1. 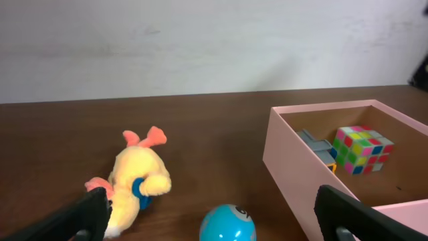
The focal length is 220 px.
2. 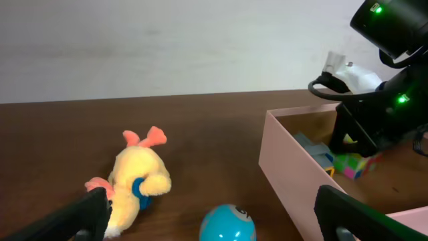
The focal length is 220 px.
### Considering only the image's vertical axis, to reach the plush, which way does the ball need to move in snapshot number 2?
up

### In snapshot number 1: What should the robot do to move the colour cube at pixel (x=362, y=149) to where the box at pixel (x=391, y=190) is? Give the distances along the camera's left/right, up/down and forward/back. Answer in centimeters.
right: 4.3, then down: 6.2, then back: 0.3

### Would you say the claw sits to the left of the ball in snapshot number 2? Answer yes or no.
yes

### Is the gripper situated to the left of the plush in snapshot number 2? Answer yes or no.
no

